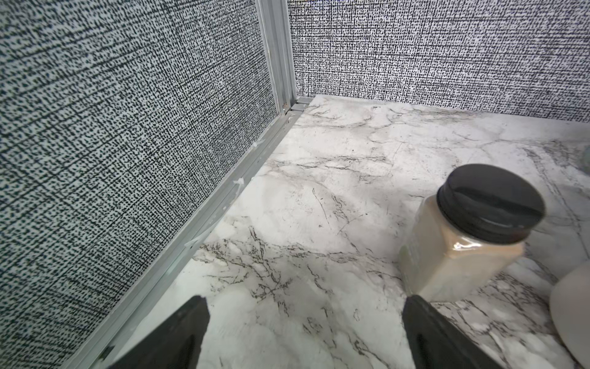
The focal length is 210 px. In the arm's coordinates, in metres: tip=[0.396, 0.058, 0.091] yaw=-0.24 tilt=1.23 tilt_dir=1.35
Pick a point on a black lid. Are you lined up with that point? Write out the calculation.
Black lid: pixel (490, 203)
Spot straight below the gripper: (310, 342)
Offset right in the image ~ 0.095 m
Offset up in the image ~ 0.037 m
Image right, in the arm's axes = (cos(yaw), sin(yaw)) = (cos(-0.24), sin(-0.24)) = (0.971, -0.238)
Image up, in the arm's axes = (-sin(yaw), cos(yaw)) = (0.238, 0.971)
Move = offset right * image right + offset up * image up = 0.095 * (0.971, -0.238) + 0.037 * (0.238, 0.971) = (0.101, 0.013) m
Target = tip + move = (0.396, 0.058) + (0.101, 0.013) = (0.497, 0.071) m
Length of the move = sqrt(0.101**2 + 0.013**2) = 0.102 m
Lined up (within 0.02 m)? 0.102 >= 0.02, so no
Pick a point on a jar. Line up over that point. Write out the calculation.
Jar: pixel (474, 223)
Spot straight below the gripper: (310, 342)
Offset right in the image ~ 0.086 m
Offset up in the image ~ 0.029 m
Image right, in the arm's axes = (cos(yaw), sin(yaw)) = (cos(-0.24), sin(-0.24)) = (0.971, -0.238)
Image up, in the arm's axes = (-sin(yaw), cos(yaw)) = (0.238, 0.971)
Move = offset right * image right + offset up * image up = 0.086 * (0.971, -0.238) + 0.029 * (0.238, 0.971) = (0.090, 0.008) m
Target = tip + move = (0.396, 0.058) + (0.090, 0.008) = (0.486, 0.066) m
Length of the move = sqrt(0.090**2 + 0.008**2) = 0.090 m
Lined up before moving (within 0.02 m)? 0.090 >= 0.02, so no
